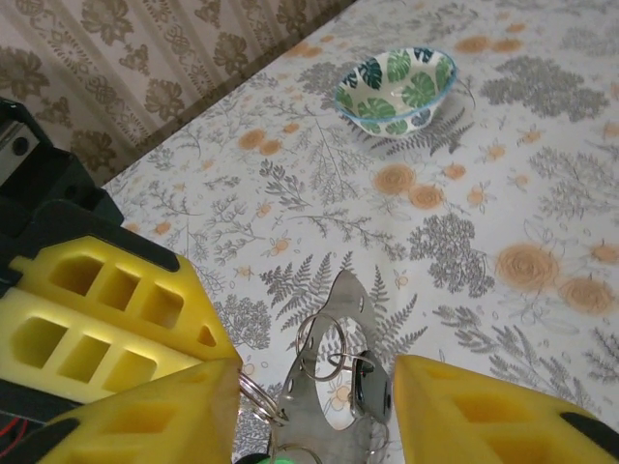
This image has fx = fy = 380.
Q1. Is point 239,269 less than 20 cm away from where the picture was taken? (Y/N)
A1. N

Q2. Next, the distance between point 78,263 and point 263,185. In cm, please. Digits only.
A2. 34.3

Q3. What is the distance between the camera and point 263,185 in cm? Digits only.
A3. 43.9

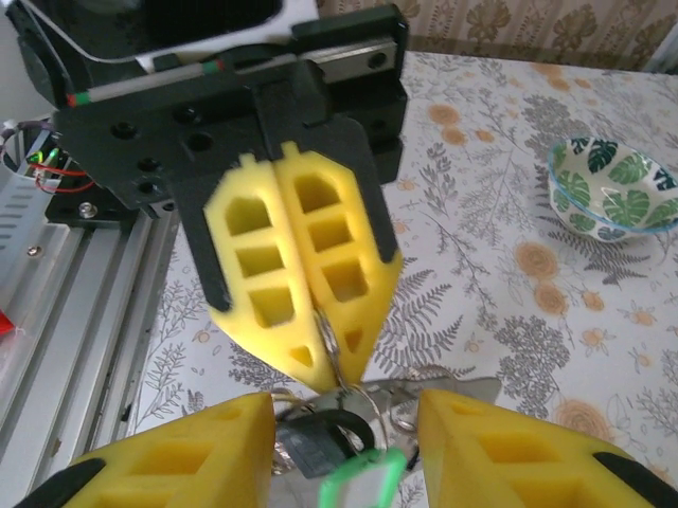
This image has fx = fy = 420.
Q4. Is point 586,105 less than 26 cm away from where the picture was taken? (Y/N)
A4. N

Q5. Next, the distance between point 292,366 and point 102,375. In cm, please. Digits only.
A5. 24.3

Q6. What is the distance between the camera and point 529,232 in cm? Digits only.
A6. 39.7

